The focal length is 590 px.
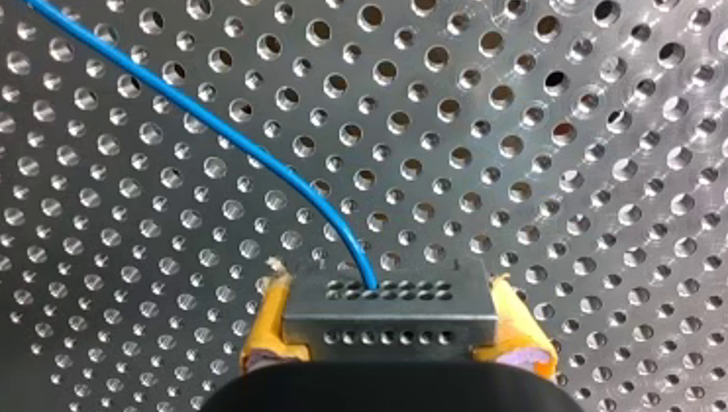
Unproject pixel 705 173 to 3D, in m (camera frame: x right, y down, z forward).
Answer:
(0.133, -0.013, 0.229)

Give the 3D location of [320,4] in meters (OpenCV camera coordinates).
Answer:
(-0.016, -0.073, 0.218)

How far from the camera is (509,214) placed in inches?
9.61

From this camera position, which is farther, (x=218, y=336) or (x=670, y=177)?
(x=218, y=336)

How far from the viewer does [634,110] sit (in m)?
0.221

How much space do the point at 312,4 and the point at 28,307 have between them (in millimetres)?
207

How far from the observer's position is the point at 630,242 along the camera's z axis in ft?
0.797

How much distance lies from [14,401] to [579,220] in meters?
0.310

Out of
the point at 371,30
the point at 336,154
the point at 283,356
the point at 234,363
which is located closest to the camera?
the point at 283,356

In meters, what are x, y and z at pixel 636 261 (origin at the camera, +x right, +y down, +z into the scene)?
(0.116, 0.024, 0.248)

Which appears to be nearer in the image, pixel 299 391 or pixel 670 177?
pixel 299 391

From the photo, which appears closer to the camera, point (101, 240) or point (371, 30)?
point (371, 30)

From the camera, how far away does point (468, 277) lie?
0.114 meters

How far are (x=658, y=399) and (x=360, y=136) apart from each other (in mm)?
189

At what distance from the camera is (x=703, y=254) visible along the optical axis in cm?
24.1

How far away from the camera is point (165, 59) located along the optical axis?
9.21 inches

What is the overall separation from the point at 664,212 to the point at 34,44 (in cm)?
25.8

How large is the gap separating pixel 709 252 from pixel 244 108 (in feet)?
0.654

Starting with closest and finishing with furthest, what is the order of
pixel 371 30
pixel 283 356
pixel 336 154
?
pixel 283 356
pixel 371 30
pixel 336 154

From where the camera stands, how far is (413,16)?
0.216 metres

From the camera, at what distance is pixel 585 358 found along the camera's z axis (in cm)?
27.0

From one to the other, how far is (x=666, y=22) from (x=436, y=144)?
0.091 m

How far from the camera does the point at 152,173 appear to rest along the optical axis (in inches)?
10.08
